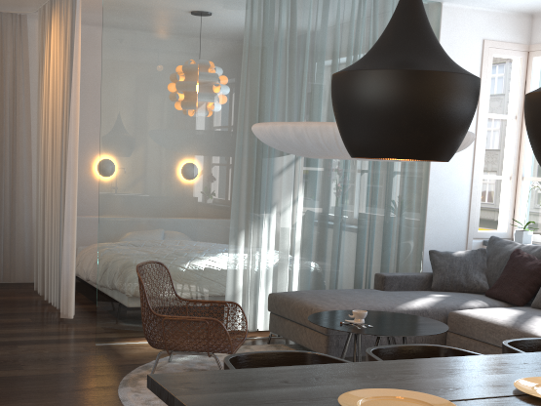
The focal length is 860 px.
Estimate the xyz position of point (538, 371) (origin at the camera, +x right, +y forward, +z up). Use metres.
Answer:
(0.98, 3.15, -0.62)

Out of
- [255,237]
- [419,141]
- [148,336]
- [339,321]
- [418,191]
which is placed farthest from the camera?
[418,191]

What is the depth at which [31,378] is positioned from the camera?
527 cm

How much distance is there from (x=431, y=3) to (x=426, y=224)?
6.01ft

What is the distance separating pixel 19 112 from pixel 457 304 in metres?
4.95

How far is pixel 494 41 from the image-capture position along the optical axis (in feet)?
25.2

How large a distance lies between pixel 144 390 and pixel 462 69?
3.33m

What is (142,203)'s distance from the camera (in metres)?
6.43

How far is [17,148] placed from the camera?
8898 mm

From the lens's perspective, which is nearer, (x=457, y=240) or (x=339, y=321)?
(x=339, y=321)

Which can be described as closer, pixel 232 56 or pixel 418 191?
pixel 232 56

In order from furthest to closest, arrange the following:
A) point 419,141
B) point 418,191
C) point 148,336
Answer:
point 418,191 > point 148,336 > point 419,141

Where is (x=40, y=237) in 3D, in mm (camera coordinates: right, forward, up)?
(-2212, 8232, -332)

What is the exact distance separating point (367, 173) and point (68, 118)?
2509 millimetres

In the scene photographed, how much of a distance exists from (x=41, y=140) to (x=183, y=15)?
2480mm

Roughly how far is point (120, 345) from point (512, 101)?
4058 centimetres

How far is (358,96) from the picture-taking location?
2337 millimetres

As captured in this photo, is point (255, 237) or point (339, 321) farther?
point (255, 237)

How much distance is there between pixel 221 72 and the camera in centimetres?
664

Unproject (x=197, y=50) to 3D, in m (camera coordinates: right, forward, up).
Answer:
(-0.55, 6.55, 1.12)

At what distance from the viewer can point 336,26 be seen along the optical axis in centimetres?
703

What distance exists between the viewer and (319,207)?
7.06 metres

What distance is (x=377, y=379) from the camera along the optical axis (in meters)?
2.90
